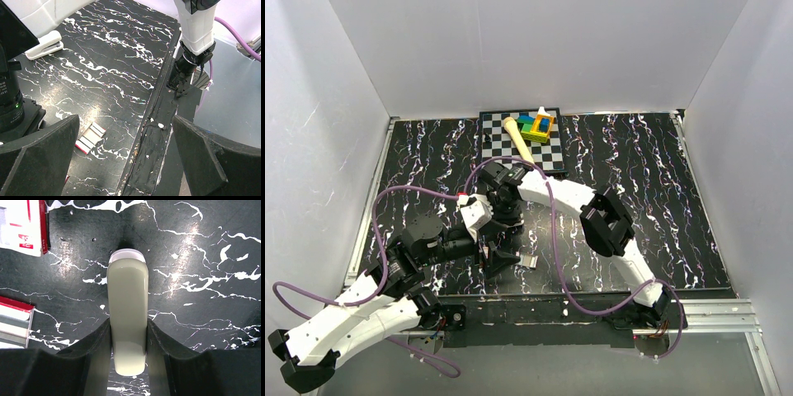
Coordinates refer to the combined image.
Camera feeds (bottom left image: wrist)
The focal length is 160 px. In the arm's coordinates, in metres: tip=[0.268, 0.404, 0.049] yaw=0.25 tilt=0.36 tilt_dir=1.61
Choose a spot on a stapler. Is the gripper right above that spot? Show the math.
Stapler: pixel (126, 322)
Spot straight below the gripper: (129, 320)
Gap right in the image ≈ -0.004 m
Gap up in the image ≈ 0.017 m
Image right, in the arm's axes = (cos(yaw), sin(yaw)) = (cos(0.25), sin(0.25)) = (0.969, 0.247)
Image up, in the arm's axes = (-sin(yaw), cos(yaw)) = (-0.247, 0.969)
Move = gap right * image right + gap up * image up = -0.004 * (0.969, 0.247) + 0.017 * (-0.247, 0.969) = (-0.008, 0.015) m
Goal = tip + move = (0.268, 0.404) + (-0.008, 0.015) = (0.260, 0.419) m
Distance to move = sqrt((-0.008)^2 + 0.015^2) = 0.017 m
Lined up (within 0.02 m)? 0.017 < 0.02, so yes
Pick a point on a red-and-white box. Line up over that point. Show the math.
Red-and-white box: pixel (22, 225)
Spot straight below the gripper: (129, 320)
Gap right in the image ≈ -0.078 m
Gap up in the image ≈ 0.081 m
Image right, in the arm's axes = (cos(yaw), sin(yaw)) = (cos(0.25), sin(0.25)) = (0.969, 0.247)
Image up, in the arm's axes = (-sin(yaw), cos(yaw)) = (-0.247, 0.969)
Move = gap right * image right + gap up * image up = -0.078 * (0.969, 0.247) + 0.081 * (-0.247, 0.969) = (-0.096, 0.059) m
Goal = tip + move = (0.268, 0.404) + (-0.096, 0.059) = (0.172, 0.463) m
Distance to move = sqrt((-0.096)^2 + 0.059^2) = 0.113 m
Already lined up (within 0.02 m)? 0.113 >= 0.02, so no
